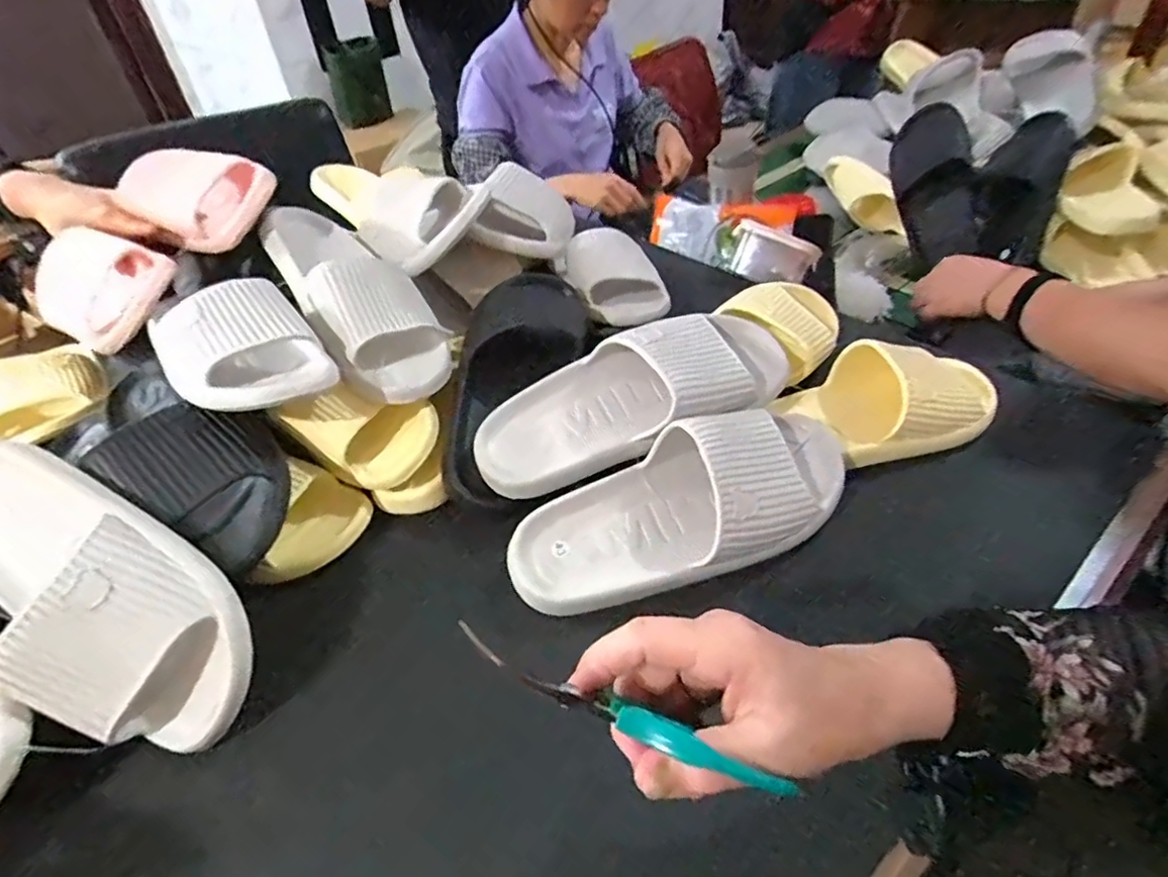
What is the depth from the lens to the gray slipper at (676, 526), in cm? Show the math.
Edges: (506, 562), (842, 451)
Real size parallel to the image plane: about 26.3 cm
Size in pixels = sqrt((842 - 506)^2 + (562 - 451)^2) = 354 px
Focal length: about 610 px
Distance from the camera = focal length * real size / size in pixels = 610 * 26.3 / 354 = 45.3 cm
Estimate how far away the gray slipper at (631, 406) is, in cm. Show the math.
Edges: (474, 462), (772, 336)
Real size parallel to the image plane: about 27.1 cm
Size in pixels = sqrt((772 - 474)^2 + (462 - 336)^2) = 324 px
Distance from the camera = focal length * real size / size in pixels = 610 * 27.1 / 324 = 51.0 cm
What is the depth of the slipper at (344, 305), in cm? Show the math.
Edges: (293, 206), (422, 400)
Real size parallel to the image plane: about 21.7 cm
Size in pixels = sqrt((422 - 293)^2 + (400 - 206)^2) = 233 px
Distance from the camera = focal length * real size / size in pixels = 610 * 21.7 / 233 = 56.8 cm
